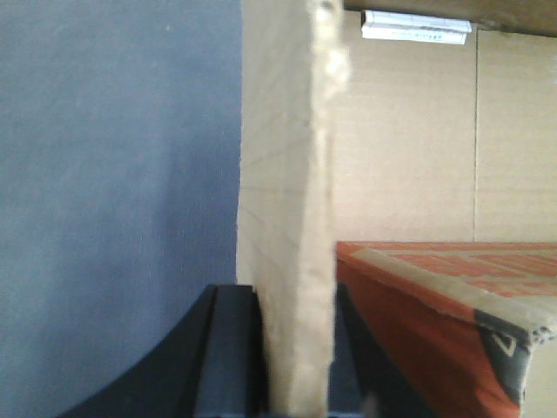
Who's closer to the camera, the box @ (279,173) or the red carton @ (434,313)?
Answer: The box.
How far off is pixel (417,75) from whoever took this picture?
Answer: 29.2 cm.
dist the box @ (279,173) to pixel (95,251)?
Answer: 41.6 cm.
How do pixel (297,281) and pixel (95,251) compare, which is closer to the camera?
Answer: Pixel (297,281).
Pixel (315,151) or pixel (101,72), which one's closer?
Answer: Pixel (315,151).
